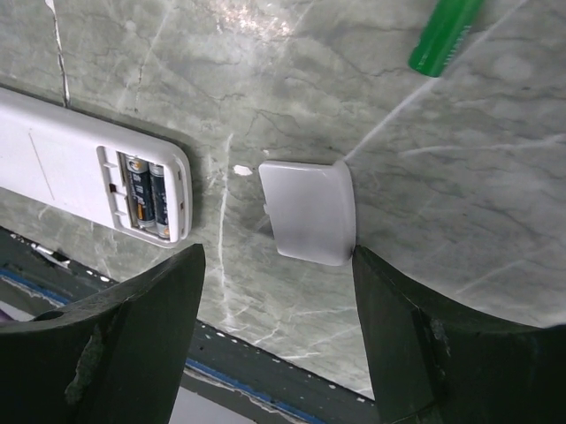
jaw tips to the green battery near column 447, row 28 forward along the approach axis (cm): 1.0
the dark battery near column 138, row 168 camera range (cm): 14.6
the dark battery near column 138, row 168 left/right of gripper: left
